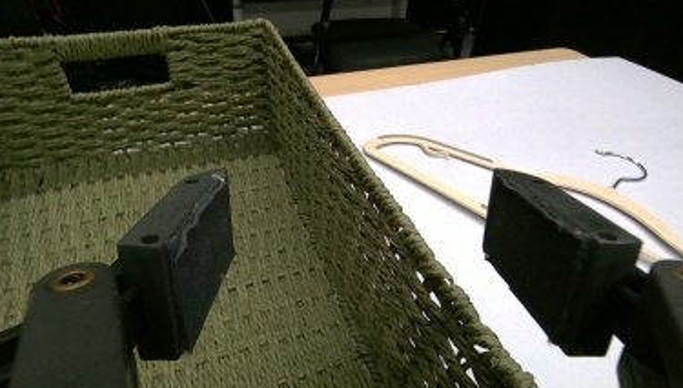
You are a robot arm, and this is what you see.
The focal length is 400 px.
distance from the spot at pixel (x=330, y=208) to the spot at pixel (x=403, y=248)? Measure in inches.
Answer:
3.7
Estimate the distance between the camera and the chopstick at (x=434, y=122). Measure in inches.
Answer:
Not found
Estimate the camera's range to the basket wall at (x=377, y=243). Measure in inches.
Answer:
7.5
